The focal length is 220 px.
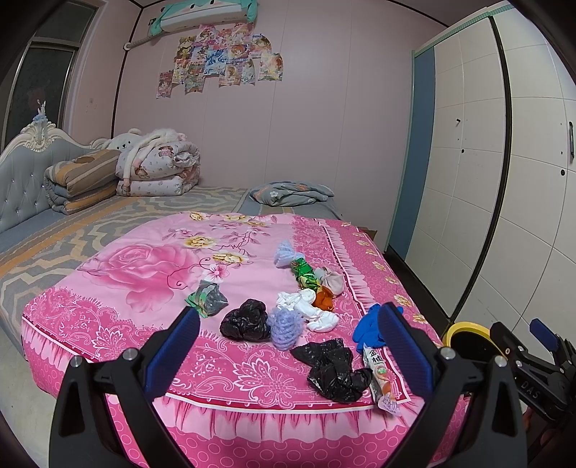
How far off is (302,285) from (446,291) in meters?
1.099

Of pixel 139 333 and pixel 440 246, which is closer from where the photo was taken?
pixel 139 333

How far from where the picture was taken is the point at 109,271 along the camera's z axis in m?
0.394

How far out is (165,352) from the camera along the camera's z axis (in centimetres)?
7.1

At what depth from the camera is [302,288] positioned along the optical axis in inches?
19.28

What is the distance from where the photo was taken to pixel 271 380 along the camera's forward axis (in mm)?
251

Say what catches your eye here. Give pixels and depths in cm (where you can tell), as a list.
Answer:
- purple knit ball (286, 329): 30.2 cm
- grey headboard (21, 172)
- pink floral bedspread (143, 266): 46.5 cm
- green foil wrapper (304, 275): 49.2 cm

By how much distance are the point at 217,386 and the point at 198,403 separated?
3.5cm

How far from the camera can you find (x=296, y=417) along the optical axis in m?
0.201

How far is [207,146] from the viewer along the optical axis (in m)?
1.734

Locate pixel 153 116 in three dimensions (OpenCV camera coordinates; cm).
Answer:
(-130.7, -125.5, 158.4)

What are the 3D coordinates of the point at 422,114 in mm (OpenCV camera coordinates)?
(1097, -1068, 1324)

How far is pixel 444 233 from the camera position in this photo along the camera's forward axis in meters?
1.146

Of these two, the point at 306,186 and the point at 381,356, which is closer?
the point at 381,356

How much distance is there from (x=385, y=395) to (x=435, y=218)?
141.1 centimetres

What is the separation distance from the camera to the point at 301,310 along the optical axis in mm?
381

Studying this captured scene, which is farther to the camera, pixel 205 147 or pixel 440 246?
pixel 205 147

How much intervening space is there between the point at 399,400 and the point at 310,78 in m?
2.034
